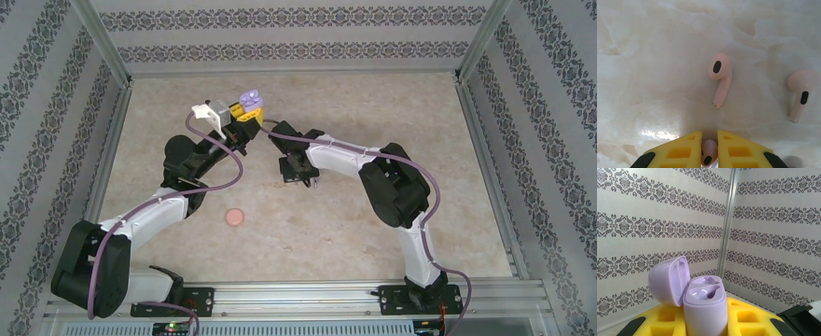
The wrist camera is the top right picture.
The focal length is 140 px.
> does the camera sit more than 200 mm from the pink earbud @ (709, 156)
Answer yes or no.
no
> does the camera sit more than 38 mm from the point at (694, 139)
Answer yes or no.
yes
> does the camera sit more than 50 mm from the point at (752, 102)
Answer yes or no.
yes
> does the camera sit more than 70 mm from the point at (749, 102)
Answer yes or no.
yes
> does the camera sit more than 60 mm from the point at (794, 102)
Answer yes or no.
yes
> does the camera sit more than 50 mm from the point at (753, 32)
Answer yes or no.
yes
